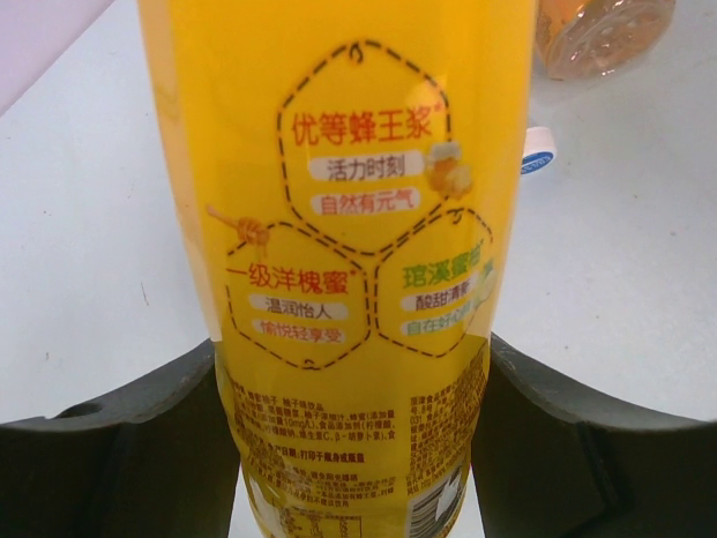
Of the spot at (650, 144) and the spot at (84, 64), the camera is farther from the spot at (84, 64).
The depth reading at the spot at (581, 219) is 0.257 metres.
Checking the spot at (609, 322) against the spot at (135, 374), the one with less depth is the spot at (609, 322).
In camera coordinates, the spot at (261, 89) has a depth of 0.055 metres.
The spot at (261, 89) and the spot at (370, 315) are 0.034 metres apart.
